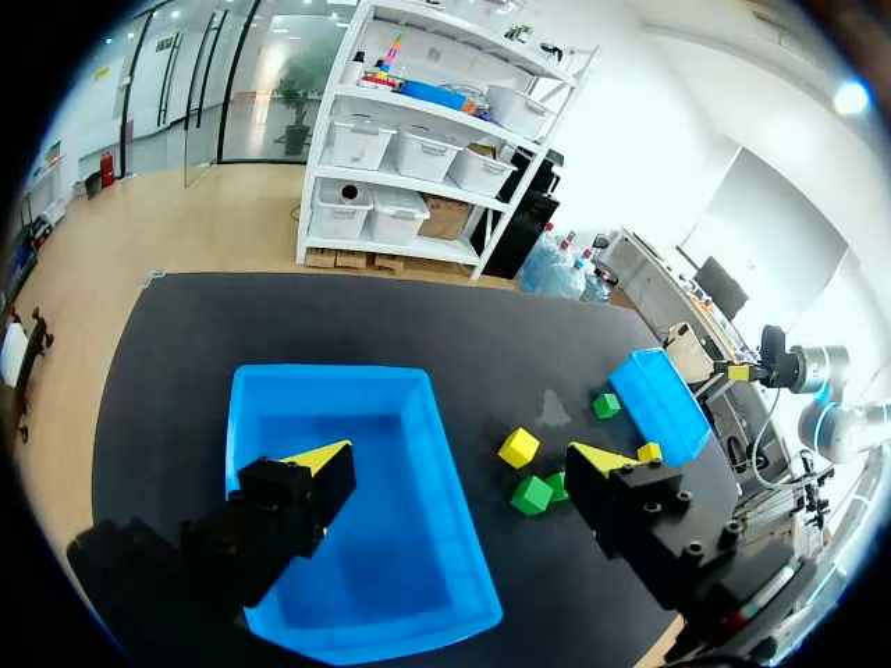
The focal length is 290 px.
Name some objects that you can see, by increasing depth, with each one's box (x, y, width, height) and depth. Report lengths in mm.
small blue bin: [226, 365, 275, 300]; 192 mm
green cube: [511, 476, 42, 39]; 263 mm
green cube: [544, 472, 25, 30]; 292 mm
yellow cube: [498, 427, 42, 42]; 295 mm
yellow cube: [638, 443, 25, 20]; 373 mm
small blue bin: [610, 349, 101, 117]; 397 mm
green cube: [593, 394, 28, 25]; 407 mm
white plastic storage box: [331, 114, 66, 56]; 1041 mm
white plastic storage box: [487, 85, 66, 56]; 1117 mm
white plastic storage box: [395, 125, 67, 57]; 1197 mm
white plastic storage box: [313, 180, 60, 61]; 1294 mm
white plastic storage box: [450, 149, 68, 49]; 1351 mm
white plastic storage box: [369, 186, 61, 59]; 1405 mm
large plastic water bottle: [539, 259, 47, 42]; 1670 mm
large plastic water bottle: [519, 223, 41, 69]; 1849 mm

